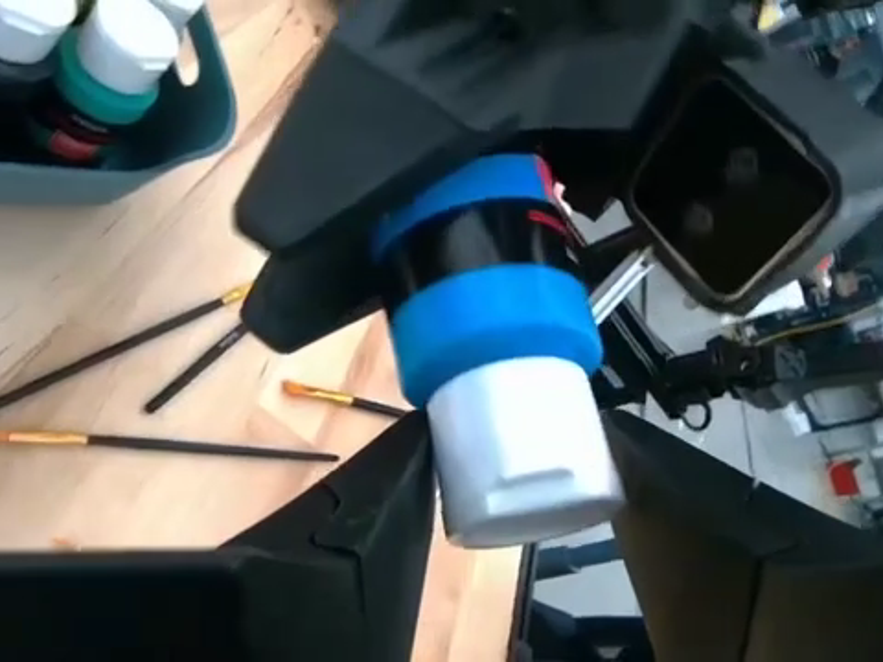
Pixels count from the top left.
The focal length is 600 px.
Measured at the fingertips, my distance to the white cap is 2.3 centimeters.
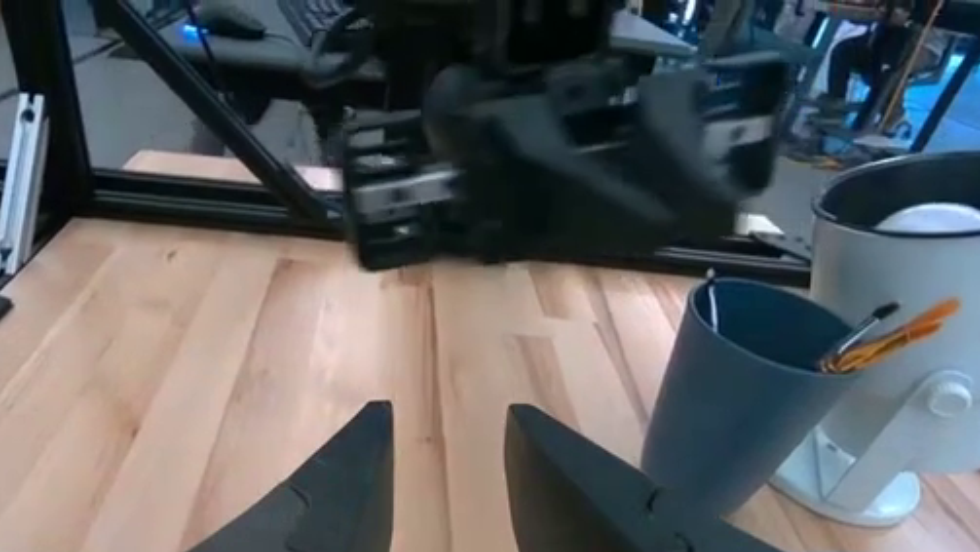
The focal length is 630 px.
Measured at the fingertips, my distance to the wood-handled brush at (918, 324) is 28.9 centimeters.
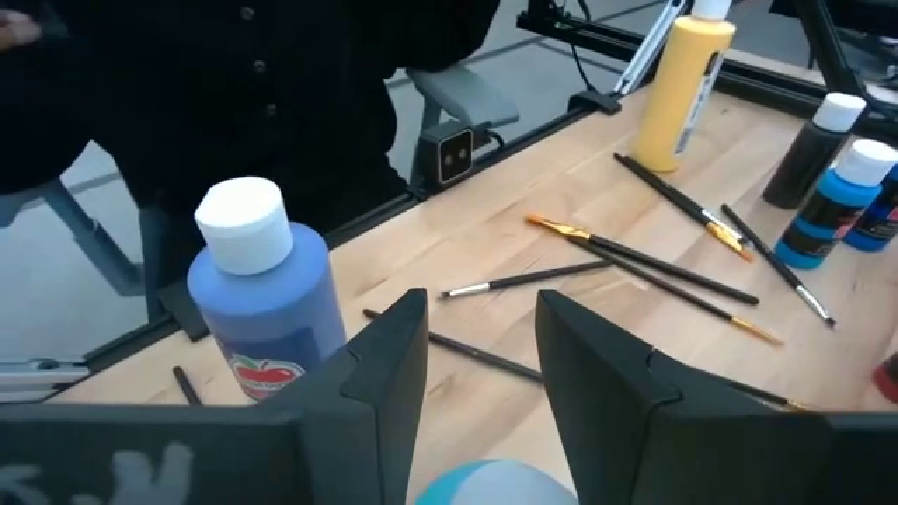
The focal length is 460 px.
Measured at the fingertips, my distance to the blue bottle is 8.0 centimeters.
